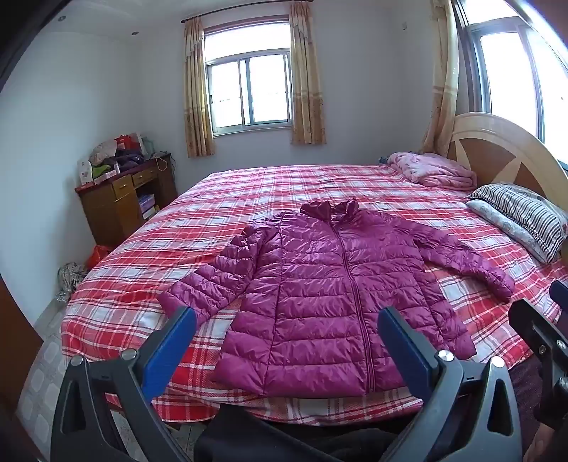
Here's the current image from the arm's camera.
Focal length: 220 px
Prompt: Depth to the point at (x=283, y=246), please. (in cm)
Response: 53.9 centimeters

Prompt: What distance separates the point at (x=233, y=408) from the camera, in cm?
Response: 25.9 centimeters

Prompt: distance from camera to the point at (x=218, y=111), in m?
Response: 2.203 meters

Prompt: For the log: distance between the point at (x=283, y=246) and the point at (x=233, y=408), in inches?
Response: 15.0 inches

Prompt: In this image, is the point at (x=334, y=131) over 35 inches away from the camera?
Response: Yep

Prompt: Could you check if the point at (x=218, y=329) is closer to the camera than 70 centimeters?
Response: Yep

